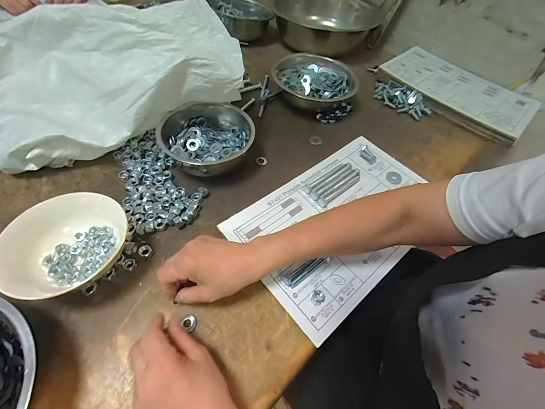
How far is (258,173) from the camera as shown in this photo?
50.7 cm

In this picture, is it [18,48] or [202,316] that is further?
[18,48]

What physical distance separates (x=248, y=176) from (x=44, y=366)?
15.30 inches

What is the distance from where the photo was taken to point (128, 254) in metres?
0.376

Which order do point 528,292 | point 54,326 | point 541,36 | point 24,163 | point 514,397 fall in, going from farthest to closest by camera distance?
point 541,36, point 24,163, point 54,326, point 528,292, point 514,397

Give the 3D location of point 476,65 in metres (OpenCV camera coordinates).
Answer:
(0.634, -0.432, 0.785)

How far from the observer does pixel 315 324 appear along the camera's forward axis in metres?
0.332

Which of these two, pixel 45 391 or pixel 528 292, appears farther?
pixel 45 391

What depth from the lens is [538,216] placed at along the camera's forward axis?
0.200m

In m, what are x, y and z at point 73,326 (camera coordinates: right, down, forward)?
(-0.255, 0.156, 0.323)

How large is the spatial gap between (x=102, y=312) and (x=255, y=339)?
207 mm

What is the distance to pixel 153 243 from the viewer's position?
0.399m

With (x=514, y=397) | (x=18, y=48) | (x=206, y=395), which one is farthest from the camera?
(x=18, y=48)

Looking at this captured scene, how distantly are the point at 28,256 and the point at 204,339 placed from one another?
0.244m

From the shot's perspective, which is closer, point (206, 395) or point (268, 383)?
point (206, 395)

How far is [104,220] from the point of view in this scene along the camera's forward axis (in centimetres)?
37.6

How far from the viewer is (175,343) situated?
27.6 cm

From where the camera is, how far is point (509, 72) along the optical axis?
734 millimetres

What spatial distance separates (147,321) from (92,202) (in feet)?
0.606

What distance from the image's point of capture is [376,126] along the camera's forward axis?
637 mm

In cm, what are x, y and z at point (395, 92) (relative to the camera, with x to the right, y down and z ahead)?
(34.8, -31.5, 71.2)

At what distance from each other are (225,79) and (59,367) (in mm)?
448

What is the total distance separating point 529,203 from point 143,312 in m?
0.430
